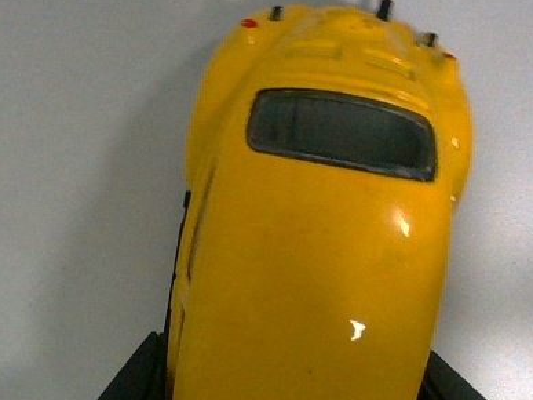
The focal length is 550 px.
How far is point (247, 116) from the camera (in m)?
0.073
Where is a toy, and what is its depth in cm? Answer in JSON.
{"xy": [317, 294], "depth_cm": 7.0}
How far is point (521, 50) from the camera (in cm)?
9.7
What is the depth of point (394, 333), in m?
0.071
